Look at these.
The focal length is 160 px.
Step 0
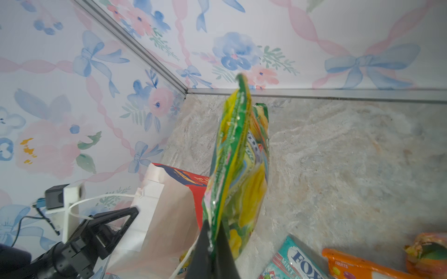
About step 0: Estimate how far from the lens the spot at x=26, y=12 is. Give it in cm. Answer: Somewhere near 43.0 centimetres.
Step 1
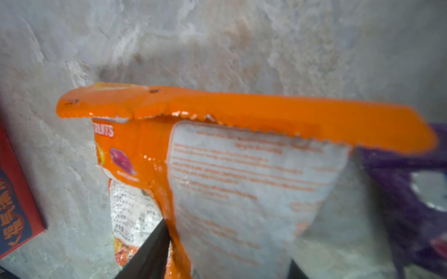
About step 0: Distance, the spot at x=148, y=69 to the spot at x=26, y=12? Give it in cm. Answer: Approximately 35.5 centimetres.
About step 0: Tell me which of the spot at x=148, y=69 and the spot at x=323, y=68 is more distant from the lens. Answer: The spot at x=148, y=69.
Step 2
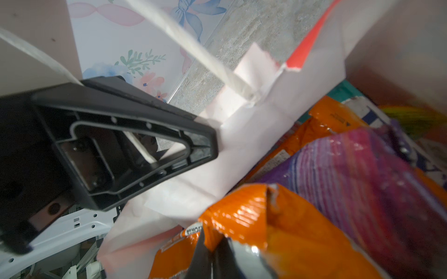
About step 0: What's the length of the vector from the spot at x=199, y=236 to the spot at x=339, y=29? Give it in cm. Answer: My estimate is 42.3 centimetres.
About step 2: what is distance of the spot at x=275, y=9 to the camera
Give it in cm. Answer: About 33.4 centimetres.
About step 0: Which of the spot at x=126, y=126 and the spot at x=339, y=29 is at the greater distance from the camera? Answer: The spot at x=126, y=126 is further away.
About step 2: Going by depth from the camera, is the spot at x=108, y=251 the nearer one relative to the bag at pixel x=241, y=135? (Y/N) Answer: N
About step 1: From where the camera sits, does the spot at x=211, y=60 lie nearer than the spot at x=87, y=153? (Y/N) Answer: Y
